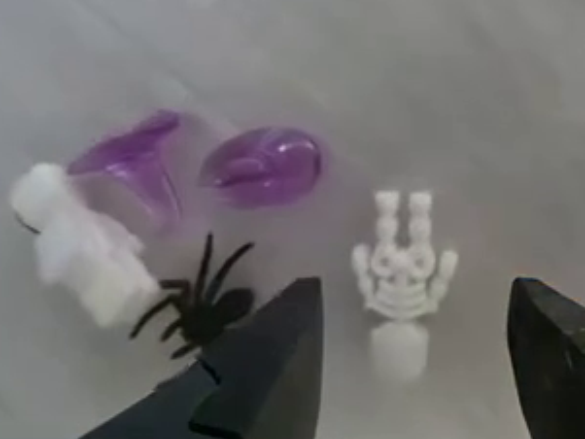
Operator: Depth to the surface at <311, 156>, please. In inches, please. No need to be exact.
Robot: Approx. 5 inches.
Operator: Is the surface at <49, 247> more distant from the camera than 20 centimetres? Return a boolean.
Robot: False
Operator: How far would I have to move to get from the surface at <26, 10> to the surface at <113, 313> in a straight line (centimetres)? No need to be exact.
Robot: Approx. 6 centimetres.
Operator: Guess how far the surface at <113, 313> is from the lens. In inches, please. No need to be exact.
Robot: Approx. 5 inches.
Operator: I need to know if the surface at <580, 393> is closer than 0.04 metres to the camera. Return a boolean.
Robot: False
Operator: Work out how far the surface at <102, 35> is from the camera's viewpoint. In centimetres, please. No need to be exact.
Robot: Approx. 13 centimetres.
